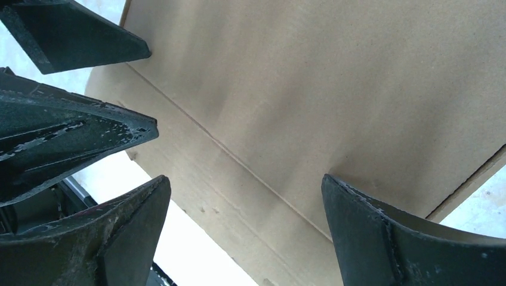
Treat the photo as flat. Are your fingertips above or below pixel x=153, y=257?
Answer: above
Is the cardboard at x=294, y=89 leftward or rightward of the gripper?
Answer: right
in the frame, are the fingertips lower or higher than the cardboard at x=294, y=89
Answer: lower
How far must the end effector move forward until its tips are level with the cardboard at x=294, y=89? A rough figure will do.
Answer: 4 cm
